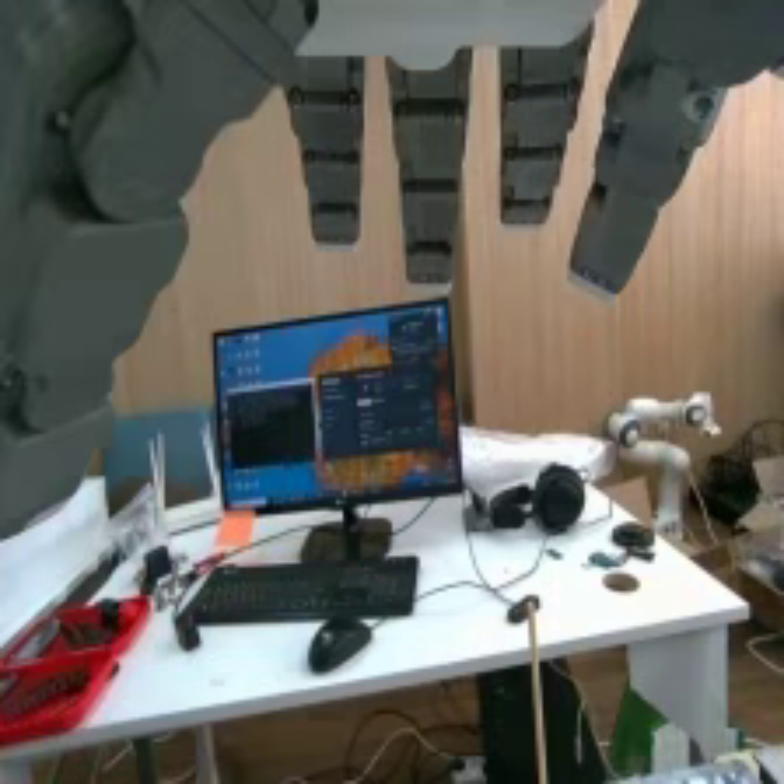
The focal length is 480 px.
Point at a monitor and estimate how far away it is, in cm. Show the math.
Pixel: (348, 411)
Edge pixels: (218, 439), (456, 420)
Size in pixels = √((456 - 218)² + (439 - 420)²) = 239 px
Real size ≈ 53.7 cm
Distance from the camera = focal length · real size / size in pixels = 480 · 53.7 / 239 = 107.8 cm
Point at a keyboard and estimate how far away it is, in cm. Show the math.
Pixel: (348, 589)
Edge pixels: (193, 599), (413, 586)
Size in pixels = √((413 - 193)² + (599 - 586)²) = 220 px
Real size ≈ 43.0 cm
Distance from the camera = focal length · real size / size in pixels = 480 · 43.0 / 220 = 93.8 cm
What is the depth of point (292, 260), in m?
2.620
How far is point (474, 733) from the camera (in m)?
1.620
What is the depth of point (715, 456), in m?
2.795
